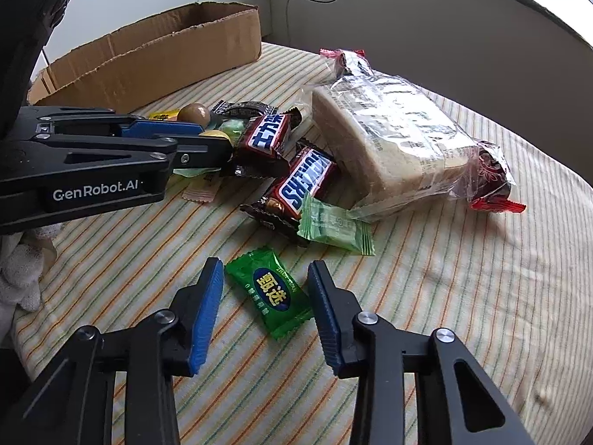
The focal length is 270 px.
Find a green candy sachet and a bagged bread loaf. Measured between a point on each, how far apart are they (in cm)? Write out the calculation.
Green candy sachet: at (283, 305), depth ~ 11.5 cm
Bagged bread loaf: at (400, 148), depth ~ 12.7 cm
Offset in the image plane ~ 9.8 cm
Depth offset = 12.7 - 11.5 = 1.2 cm
Total distance = sqrt(offset in the image plane**2 + depth offset**2) = sqrt(9.8**2 + 1.2**2) = 9.9 cm
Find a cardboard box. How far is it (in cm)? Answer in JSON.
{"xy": [167, 51], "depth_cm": 21.1}
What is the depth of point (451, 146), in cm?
12.1
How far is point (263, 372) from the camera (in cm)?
10.0
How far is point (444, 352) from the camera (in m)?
0.05
